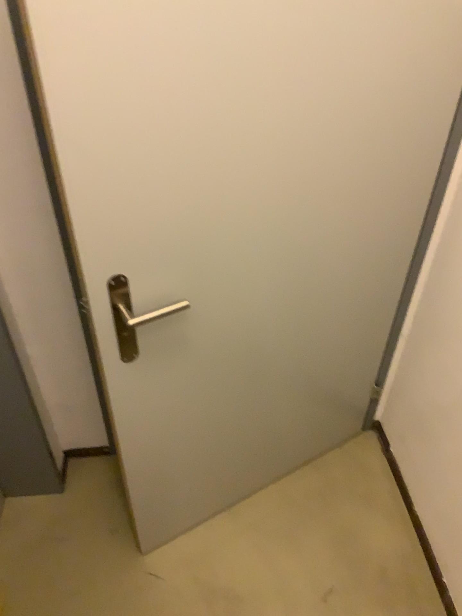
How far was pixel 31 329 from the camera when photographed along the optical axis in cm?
148

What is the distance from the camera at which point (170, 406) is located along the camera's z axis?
1.28 meters

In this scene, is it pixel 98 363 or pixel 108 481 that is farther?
pixel 108 481

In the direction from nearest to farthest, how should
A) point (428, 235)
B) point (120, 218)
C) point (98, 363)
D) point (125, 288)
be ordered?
1. point (120, 218)
2. point (125, 288)
3. point (98, 363)
4. point (428, 235)

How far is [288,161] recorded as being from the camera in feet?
3.38

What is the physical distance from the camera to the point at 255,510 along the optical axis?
69.1 inches

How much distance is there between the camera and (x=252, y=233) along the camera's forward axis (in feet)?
3.59

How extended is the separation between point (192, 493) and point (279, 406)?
384 mm

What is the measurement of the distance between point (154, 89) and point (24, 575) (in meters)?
1.49

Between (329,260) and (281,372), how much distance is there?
37 centimetres

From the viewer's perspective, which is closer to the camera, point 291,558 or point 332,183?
point 332,183

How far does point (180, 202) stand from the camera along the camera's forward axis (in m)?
0.95

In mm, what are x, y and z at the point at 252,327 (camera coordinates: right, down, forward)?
(56, 64, 1271)

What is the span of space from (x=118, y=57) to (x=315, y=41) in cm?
36

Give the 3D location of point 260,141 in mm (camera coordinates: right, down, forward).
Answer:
(56, -299, 964)

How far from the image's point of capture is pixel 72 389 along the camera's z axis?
1681mm

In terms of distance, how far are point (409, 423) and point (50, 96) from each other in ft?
4.78

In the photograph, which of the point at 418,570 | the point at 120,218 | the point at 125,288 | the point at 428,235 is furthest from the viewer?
the point at 418,570

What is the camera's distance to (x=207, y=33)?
0.79 meters

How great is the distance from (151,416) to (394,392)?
3.06 ft

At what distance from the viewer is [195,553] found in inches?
64.4

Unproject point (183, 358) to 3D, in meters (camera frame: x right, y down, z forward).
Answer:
(-0.11, 0.13, 1.20)

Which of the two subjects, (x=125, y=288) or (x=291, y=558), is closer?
(x=125, y=288)
